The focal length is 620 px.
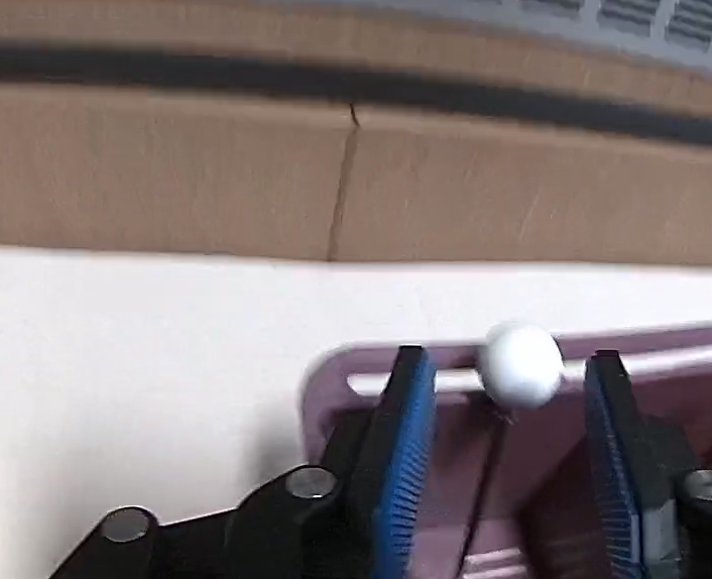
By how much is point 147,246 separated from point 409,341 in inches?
5.61

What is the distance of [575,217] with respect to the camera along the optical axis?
325 millimetres

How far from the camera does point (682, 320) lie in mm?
334

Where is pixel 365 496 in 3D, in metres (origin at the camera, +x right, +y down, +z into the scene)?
(0.000, 0.029, 0.085)

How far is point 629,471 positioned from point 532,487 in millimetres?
141

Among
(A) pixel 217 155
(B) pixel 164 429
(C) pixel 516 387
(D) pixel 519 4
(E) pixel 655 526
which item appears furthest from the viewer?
(A) pixel 217 155

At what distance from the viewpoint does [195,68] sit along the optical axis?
24.8 cm

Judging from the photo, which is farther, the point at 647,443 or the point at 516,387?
the point at 516,387

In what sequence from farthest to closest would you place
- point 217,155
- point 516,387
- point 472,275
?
point 472,275 → point 217,155 → point 516,387

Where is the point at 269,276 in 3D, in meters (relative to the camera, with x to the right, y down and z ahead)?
(-0.044, -0.006, 0.317)

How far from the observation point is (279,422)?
26.4cm

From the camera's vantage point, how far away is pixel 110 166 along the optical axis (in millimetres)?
275

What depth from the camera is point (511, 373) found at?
0.152 metres

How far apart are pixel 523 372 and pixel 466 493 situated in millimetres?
77

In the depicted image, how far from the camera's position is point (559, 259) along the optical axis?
34.8cm

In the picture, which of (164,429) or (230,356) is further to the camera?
(230,356)

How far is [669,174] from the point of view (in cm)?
30.7

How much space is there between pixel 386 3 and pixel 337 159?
81 mm

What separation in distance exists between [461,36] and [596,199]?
0.130 metres

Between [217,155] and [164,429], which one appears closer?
[164,429]

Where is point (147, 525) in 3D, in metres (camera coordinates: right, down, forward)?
(-0.030, 0.032, 0.078)

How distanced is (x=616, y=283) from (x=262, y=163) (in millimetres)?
216

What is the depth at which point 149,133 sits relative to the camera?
0.868 feet
